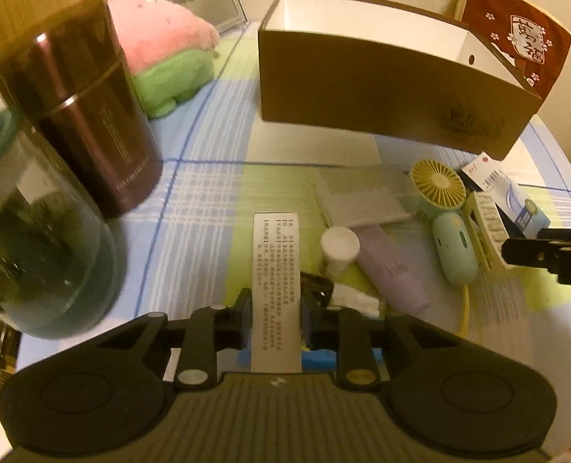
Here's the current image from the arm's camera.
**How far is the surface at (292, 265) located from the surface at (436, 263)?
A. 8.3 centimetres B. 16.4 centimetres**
B

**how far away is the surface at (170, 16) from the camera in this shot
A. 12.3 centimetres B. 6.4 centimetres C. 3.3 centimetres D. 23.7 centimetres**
D

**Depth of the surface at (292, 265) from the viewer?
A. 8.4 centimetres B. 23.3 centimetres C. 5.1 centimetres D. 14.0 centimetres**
D

